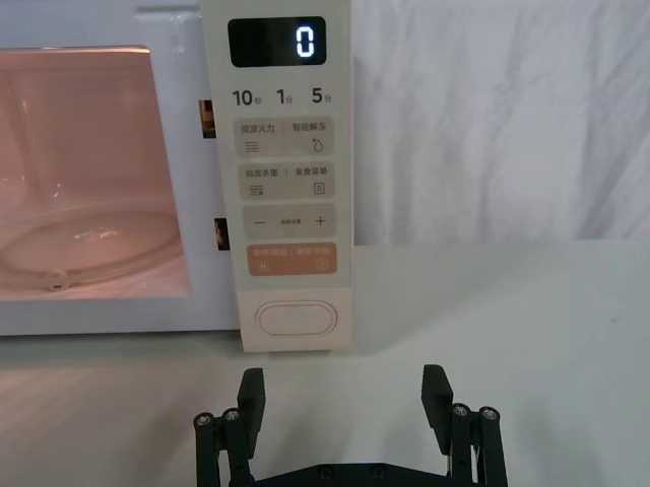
Please estimate the real-world length of the button at pixel <280, 319>, taking its longest visible dimension.
Answer:
56 mm
